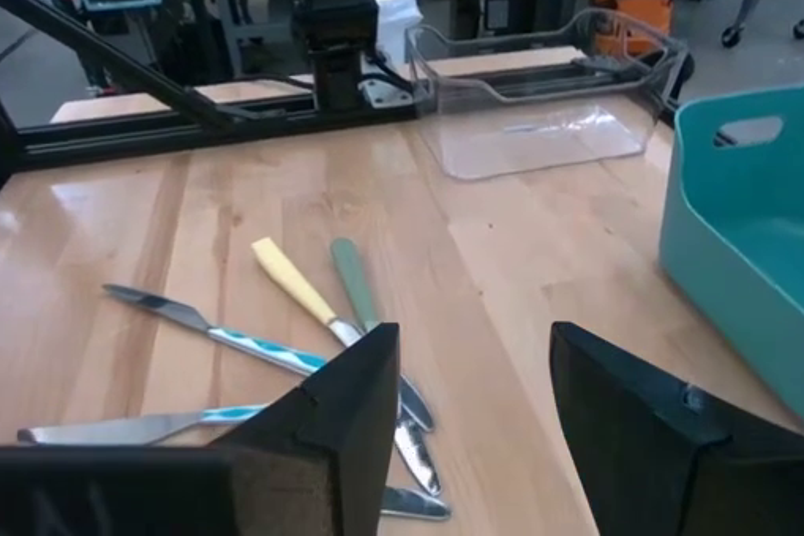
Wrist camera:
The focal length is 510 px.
**Question:** If this photo were flipped top-to-bottom, would the silver blade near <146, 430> appear to the right or left of the yellow handle near <272, 260>?
**Answer:** left

**Question:** Of the silver blade and the yellow handle near <272, 260>, how many sit further left in the photo than the yellow handle near <272, 260>: one or none?
**Answer:** one

**Question:** In the camera view, is neither 'the gripper is left of the pale green handle near <343, 249>' nor 'the pale green handle near <343, 249> is right of the gripper' false?
**Answer:** no

